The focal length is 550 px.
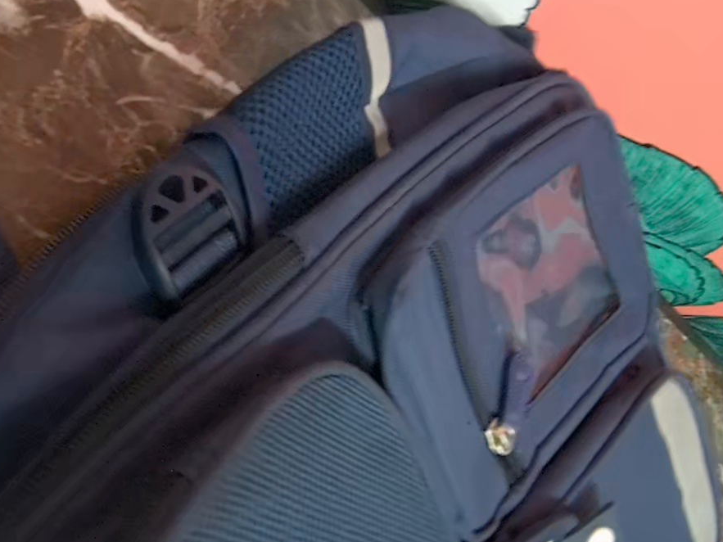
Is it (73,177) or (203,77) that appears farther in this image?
(203,77)

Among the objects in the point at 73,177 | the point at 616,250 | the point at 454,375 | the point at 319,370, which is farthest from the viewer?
the point at 616,250

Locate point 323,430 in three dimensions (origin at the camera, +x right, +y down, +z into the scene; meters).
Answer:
(-0.010, 0.037, 0.137)

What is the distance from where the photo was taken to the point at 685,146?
0.401 meters

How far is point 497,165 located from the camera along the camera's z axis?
0.205 meters

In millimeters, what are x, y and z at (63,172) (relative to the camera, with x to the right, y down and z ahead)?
(-94, -29, 159)

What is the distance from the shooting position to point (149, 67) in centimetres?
18.3

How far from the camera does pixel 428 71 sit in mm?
207

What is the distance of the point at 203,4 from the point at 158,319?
0.123 metres

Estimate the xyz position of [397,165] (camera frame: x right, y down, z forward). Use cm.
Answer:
(1.0, -3.1, 17.8)

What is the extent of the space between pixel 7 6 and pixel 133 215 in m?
0.077

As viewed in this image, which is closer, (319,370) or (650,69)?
(319,370)

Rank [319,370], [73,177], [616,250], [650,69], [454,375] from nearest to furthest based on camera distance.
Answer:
1. [319,370]
2. [73,177]
3. [454,375]
4. [616,250]
5. [650,69]

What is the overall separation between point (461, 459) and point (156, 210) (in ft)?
0.406

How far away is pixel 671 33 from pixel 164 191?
0.961ft

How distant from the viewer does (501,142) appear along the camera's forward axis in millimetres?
211

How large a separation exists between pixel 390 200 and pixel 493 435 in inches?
3.46

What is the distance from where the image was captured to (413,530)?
15.9 cm

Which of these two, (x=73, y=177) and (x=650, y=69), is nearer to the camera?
(x=73, y=177)

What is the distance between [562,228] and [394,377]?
11.1cm

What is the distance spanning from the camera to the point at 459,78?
0.219 m

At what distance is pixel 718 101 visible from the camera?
361 mm

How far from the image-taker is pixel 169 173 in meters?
0.143
